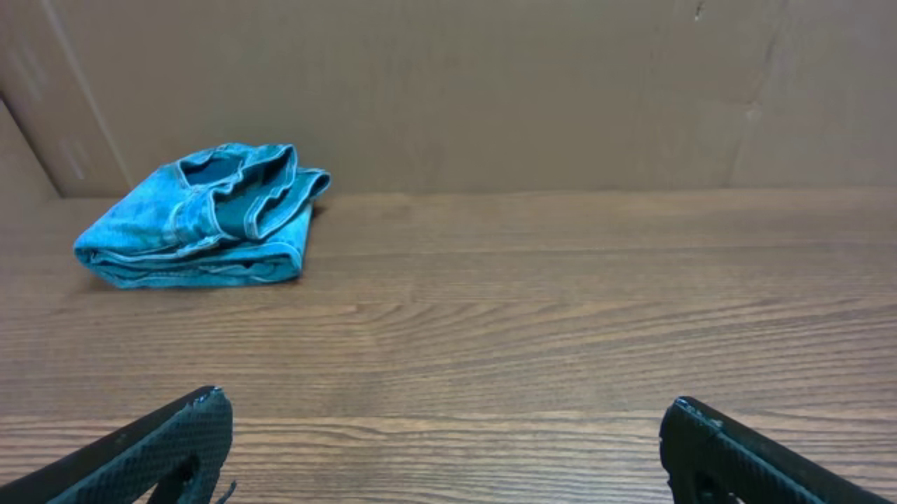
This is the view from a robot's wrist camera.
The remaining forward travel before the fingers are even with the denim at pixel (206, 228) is 29.7 cm.
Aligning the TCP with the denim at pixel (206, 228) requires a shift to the left.
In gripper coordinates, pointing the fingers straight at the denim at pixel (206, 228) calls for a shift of 21.5 cm left and 8.4 cm down.
